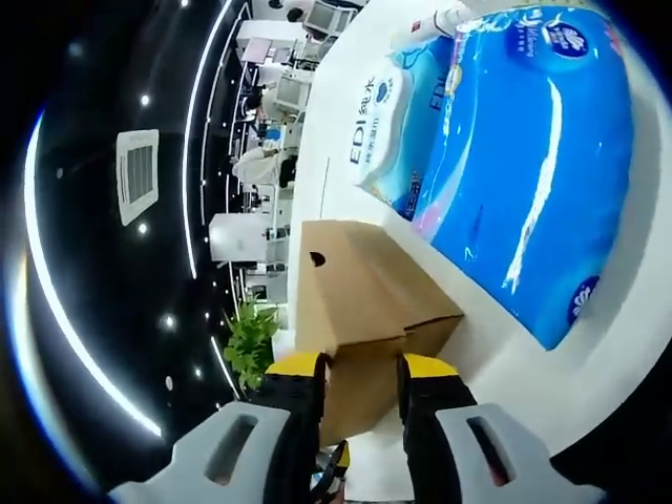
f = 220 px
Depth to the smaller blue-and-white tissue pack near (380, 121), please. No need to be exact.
5 inches.

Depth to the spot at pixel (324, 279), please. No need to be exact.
6 inches.

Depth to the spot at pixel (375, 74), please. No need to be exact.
5 inches.

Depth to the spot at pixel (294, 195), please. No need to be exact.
40 inches.

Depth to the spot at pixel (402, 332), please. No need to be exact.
5 inches.

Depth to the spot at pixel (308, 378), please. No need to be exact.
3 inches.

